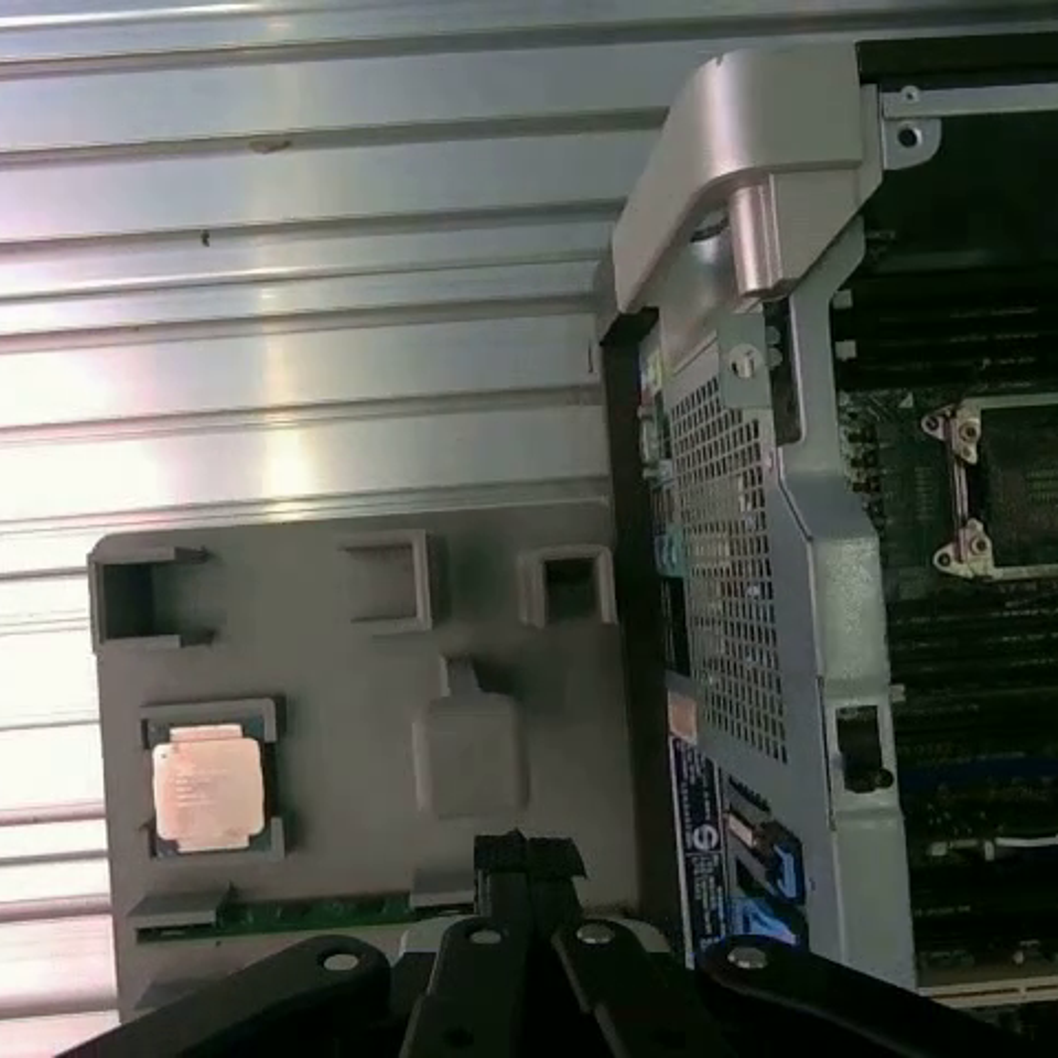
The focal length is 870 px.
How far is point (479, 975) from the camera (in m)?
0.100
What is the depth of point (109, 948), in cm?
35.9
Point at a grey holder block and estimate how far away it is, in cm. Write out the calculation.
Location: (565, 583)
Edges: (521, 589), (614, 583)
Size in the image = √((614 - 521)² + (589 - 583)²) = 93 px
Real size ≈ 3.5 cm
Distance = focal length · real size / size in the image = 870 · 3.5 / 93 = 32.7 cm
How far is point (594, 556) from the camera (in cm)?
32.9
